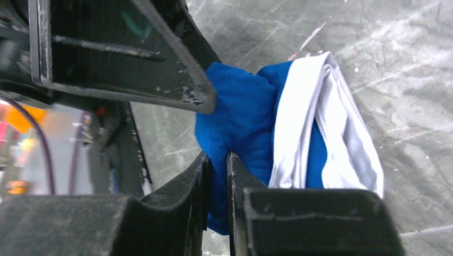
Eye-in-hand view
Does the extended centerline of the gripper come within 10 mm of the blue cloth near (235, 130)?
No
